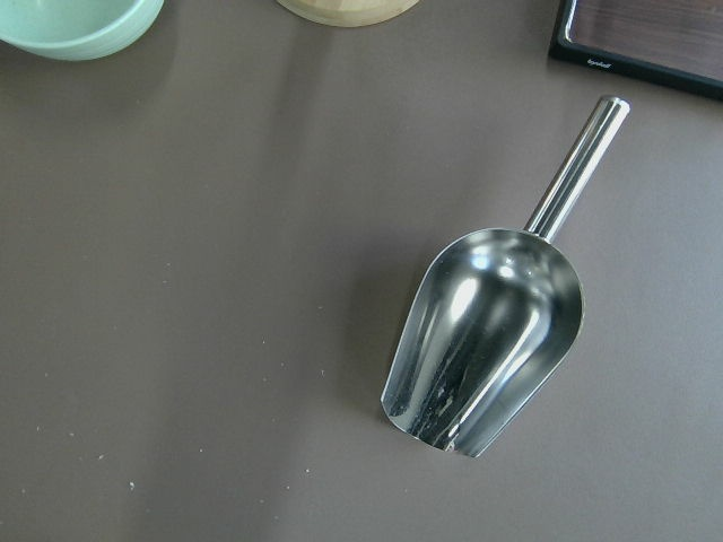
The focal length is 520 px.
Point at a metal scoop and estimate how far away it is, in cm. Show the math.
Location: (495, 318)
Edge pixels: (469, 235), (582, 313)
Size in pixels = √((582 − 469)² + (313 − 235)²) = 137 px
Physical size ≈ 8.0 cm
Depth = focal length × physical size ÷ size in pixels = 520 × 8.0 ÷ 137 = 30.4 cm
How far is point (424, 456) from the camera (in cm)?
33.7
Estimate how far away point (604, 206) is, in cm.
35.5
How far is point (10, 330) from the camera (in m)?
0.342
